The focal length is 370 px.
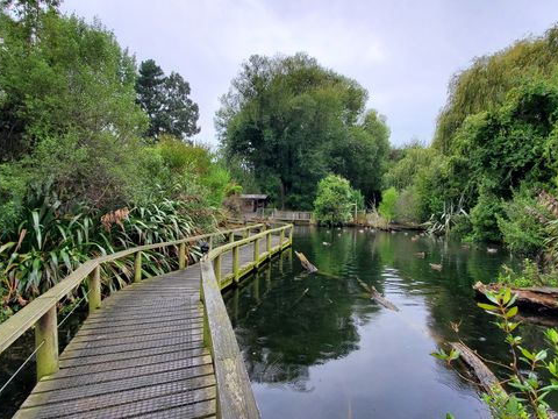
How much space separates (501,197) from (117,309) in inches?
751

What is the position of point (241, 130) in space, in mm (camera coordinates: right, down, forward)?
(-3874, -8226, 38691)

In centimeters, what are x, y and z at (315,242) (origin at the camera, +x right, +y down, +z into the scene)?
(204, 181, 1990)

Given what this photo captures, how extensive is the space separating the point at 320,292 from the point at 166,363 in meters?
5.96

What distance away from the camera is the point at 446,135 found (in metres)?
24.5

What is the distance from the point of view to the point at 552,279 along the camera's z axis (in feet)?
24.2

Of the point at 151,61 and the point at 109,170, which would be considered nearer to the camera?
the point at 109,170

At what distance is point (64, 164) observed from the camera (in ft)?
22.2

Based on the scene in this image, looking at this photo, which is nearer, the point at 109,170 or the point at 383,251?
the point at 109,170

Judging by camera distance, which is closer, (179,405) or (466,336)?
(179,405)

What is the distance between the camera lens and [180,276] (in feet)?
24.9

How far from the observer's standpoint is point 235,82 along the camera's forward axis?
39.9 m

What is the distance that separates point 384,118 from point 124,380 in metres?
50.0

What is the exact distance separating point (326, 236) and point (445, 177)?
860 centimetres

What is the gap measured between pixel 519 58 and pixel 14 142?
78.9 ft

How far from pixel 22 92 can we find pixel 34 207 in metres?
2.20

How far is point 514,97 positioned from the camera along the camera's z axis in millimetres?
17628

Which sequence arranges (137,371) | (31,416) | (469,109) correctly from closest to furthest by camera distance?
(31,416)
(137,371)
(469,109)

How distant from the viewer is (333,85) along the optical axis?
138ft

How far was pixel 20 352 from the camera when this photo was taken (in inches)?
197

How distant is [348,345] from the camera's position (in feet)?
20.1

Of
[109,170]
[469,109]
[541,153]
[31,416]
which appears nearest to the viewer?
[31,416]

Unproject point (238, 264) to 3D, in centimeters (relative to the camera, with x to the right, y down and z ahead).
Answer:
(-108, 151, 1012)
